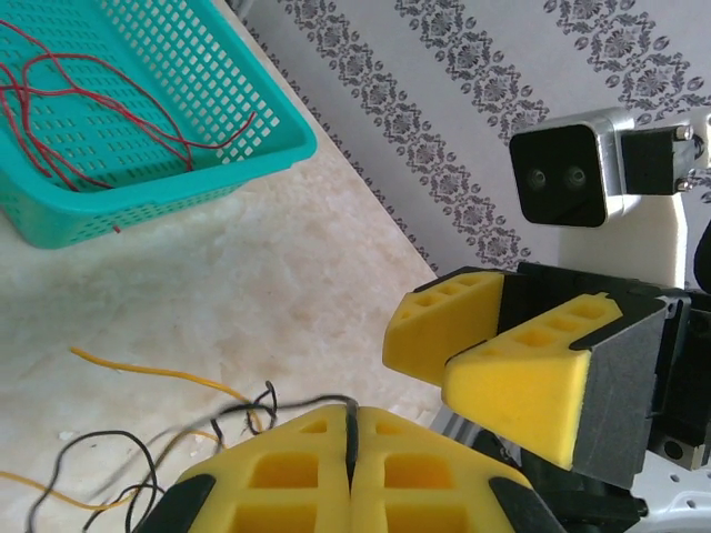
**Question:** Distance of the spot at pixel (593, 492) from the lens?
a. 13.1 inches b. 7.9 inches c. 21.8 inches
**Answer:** a. 13.1 inches

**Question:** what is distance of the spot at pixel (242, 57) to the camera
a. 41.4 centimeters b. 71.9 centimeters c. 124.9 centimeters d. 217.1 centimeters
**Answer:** a. 41.4 centimeters

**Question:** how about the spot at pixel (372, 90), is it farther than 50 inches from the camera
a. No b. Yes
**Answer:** a. No

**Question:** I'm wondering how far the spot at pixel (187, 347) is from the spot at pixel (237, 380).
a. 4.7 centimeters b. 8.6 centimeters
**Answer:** a. 4.7 centimeters

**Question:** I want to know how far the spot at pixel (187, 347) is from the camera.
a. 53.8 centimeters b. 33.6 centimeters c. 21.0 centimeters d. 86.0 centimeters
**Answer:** b. 33.6 centimeters

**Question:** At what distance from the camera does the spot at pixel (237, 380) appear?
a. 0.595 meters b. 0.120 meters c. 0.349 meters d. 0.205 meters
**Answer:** c. 0.349 meters

